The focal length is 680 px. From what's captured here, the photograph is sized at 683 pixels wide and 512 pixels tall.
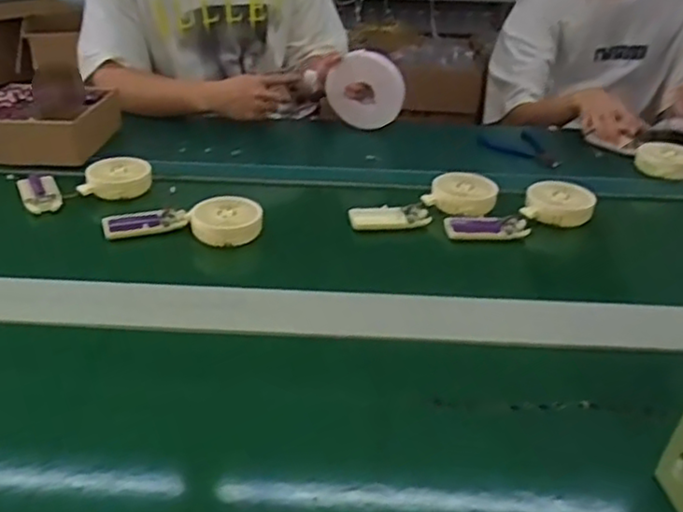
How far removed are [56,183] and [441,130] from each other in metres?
0.667

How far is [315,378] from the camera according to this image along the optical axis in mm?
627

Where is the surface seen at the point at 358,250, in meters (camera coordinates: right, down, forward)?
(0.022, -0.007, 0.910)

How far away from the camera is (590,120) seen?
1.191 meters

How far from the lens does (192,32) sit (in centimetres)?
132.4

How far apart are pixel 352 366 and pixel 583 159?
76.7 centimetres

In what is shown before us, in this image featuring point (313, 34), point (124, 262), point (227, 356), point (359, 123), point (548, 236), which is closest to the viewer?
point (227, 356)

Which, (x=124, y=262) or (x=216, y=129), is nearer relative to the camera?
(x=124, y=262)

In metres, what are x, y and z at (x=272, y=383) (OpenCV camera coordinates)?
(-0.064, 0.118, 0.621)

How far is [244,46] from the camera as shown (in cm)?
135.4

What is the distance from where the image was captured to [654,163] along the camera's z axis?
1.096 m

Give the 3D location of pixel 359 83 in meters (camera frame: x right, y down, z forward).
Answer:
(0.030, -0.297, 1.166)

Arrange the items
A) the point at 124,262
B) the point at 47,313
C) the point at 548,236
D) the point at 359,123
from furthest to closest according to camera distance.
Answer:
the point at 359,123 → the point at 548,236 → the point at 124,262 → the point at 47,313

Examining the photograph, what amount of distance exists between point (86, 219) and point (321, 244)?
1.056 feet

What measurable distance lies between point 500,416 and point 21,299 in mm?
524

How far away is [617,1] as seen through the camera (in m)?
1.360

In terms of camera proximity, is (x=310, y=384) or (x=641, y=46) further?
(x=641, y=46)

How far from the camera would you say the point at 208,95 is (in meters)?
1.164

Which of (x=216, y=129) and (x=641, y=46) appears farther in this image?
(x=641, y=46)

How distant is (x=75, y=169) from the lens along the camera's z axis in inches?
38.73

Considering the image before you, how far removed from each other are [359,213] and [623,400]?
419 millimetres

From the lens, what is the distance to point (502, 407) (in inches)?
24.45

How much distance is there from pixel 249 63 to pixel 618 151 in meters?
0.721
